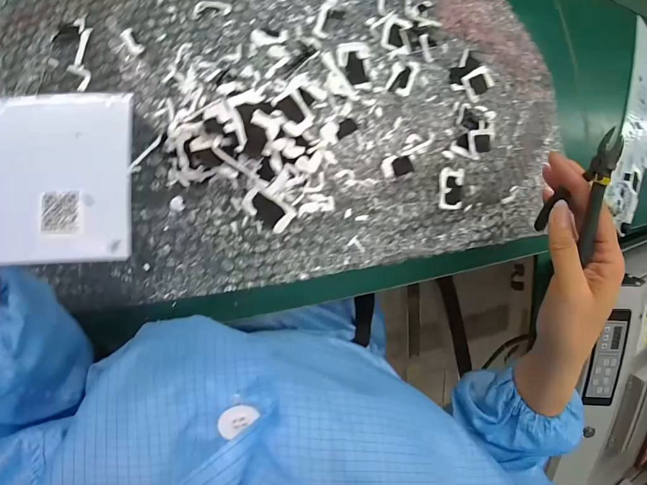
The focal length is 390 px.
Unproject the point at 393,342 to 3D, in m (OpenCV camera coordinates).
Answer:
(0.195, 0.260, 1.019)

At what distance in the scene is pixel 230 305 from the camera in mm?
303

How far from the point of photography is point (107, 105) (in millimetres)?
145

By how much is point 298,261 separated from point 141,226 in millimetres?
124

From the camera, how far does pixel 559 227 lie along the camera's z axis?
229 millimetres

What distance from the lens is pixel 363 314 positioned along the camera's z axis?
406mm

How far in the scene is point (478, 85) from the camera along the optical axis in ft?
1.012

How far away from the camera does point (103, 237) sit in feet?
0.457

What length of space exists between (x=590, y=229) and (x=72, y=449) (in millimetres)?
335

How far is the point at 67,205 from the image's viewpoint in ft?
0.434

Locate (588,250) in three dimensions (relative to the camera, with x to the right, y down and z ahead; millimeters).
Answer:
(180, -1, 219)

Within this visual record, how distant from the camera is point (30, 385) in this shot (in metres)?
0.161

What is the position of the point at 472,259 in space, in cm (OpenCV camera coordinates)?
(13.6, 1.2, 33.5)

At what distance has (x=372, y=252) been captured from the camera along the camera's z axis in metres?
0.314
